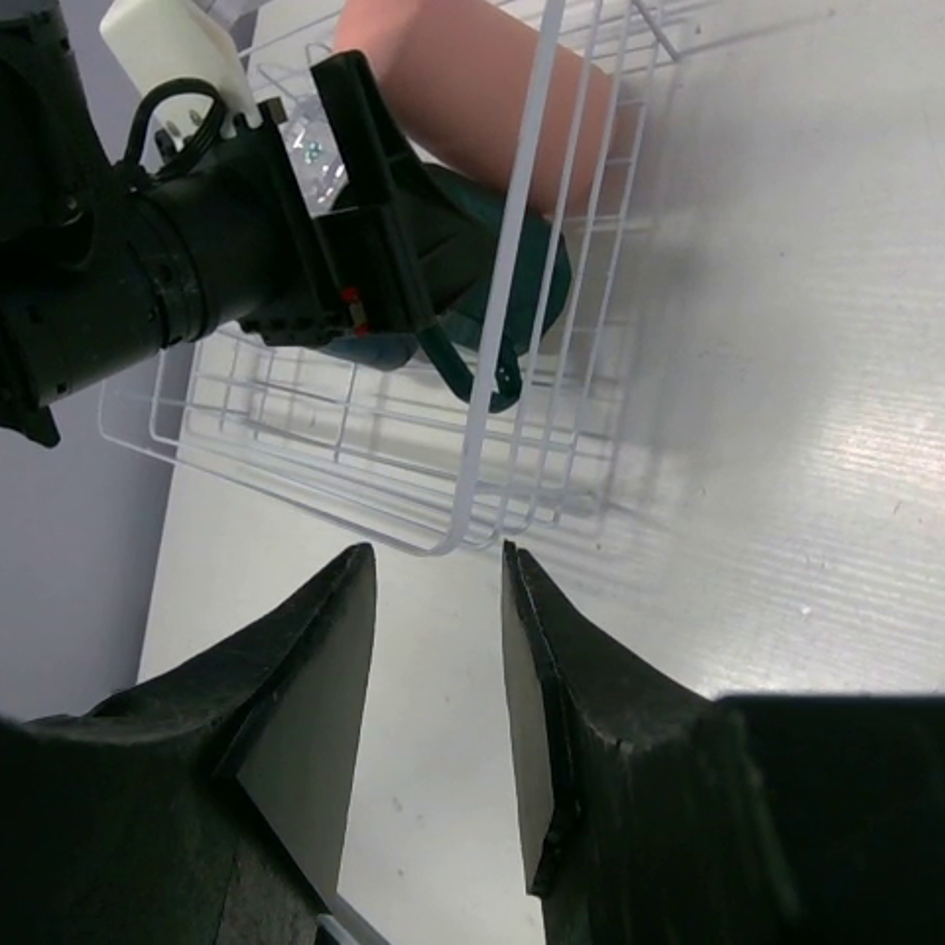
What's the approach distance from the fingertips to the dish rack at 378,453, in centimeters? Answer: About 27.0 cm
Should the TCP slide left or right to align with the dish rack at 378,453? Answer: Left
